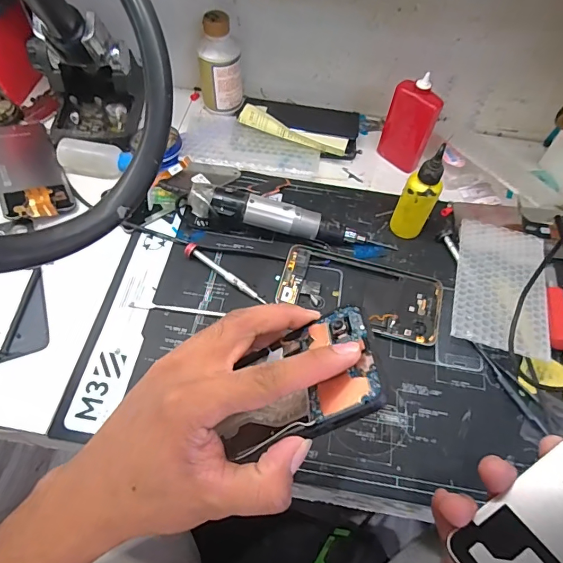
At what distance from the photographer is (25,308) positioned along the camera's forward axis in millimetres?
422

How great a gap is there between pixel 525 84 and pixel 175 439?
56.7cm

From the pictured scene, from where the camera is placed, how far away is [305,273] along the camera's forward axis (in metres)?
0.455

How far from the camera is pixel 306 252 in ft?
1.526

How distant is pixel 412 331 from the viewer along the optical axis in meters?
0.429

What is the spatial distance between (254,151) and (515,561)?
464 millimetres

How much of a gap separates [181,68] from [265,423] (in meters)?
0.527

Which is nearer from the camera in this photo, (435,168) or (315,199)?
(435,168)

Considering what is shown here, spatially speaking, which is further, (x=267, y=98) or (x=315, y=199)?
(x=267, y=98)

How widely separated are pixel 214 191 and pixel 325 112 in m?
0.244

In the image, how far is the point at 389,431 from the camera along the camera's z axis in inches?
15.04

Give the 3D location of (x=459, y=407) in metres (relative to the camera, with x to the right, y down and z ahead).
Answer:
(0.166, 0.118, 0.395)

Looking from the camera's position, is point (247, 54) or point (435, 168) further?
point (247, 54)

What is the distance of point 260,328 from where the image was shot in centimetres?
25.2

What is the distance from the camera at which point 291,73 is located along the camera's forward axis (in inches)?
22.15

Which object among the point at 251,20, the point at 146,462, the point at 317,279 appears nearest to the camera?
the point at 146,462

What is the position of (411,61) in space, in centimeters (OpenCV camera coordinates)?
(15.8, -26.8, 51.7)

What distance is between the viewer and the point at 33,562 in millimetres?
210

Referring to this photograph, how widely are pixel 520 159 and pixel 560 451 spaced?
17.31 inches

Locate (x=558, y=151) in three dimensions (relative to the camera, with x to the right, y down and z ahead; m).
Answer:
(0.343, -0.161, 0.525)

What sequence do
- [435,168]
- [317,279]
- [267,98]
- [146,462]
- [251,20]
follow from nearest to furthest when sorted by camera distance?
[146,462], [435,168], [317,279], [251,20], [267,98]

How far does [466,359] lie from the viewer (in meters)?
0.419

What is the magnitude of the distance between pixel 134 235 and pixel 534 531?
1.413 ft
